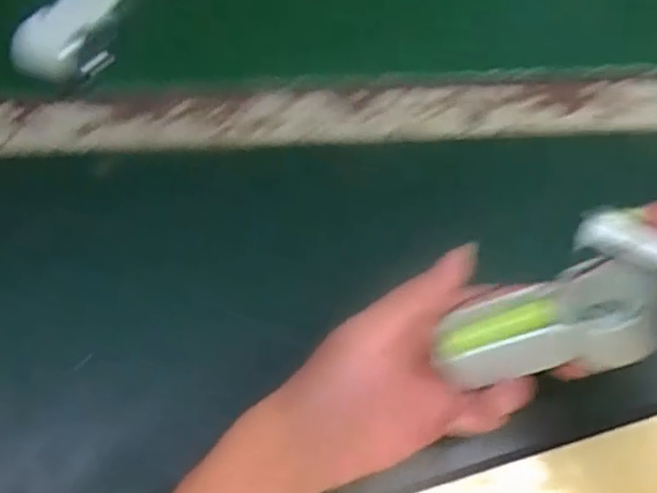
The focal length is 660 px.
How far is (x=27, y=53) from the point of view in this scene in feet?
1.448

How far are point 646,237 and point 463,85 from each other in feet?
0.730

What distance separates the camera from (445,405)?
1.065 ft

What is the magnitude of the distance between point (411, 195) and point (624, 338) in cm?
30.4

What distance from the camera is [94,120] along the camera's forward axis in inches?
17.51

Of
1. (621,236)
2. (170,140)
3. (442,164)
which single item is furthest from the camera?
(442,164)

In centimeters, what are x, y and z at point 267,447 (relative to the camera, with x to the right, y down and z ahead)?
(-2.9, 9.4, 30.4)

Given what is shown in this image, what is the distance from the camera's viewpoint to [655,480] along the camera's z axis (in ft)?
1.153

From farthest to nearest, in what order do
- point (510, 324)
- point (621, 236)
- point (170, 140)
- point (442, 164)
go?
point (442, 164), point (170, 140), point (510, 324), point (621, 236)

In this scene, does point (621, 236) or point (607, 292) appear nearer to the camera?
point (621, 236)

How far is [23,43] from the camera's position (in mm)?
441

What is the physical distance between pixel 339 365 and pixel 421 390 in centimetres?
4.5

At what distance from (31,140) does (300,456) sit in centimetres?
28.4

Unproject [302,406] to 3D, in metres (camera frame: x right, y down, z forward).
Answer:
(-0.012, 0.075, 0.305)

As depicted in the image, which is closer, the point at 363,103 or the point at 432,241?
the point at 363,103

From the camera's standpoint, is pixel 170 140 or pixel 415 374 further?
pixel 170 140

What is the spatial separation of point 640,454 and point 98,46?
1.403ft

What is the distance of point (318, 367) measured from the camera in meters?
0.306

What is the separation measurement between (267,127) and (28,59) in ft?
0.549

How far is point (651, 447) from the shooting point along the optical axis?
0.358 meters

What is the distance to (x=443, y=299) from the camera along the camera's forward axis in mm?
308

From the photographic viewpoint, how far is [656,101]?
0.450m

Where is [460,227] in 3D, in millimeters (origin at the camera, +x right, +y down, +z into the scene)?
(120, -17, 609)
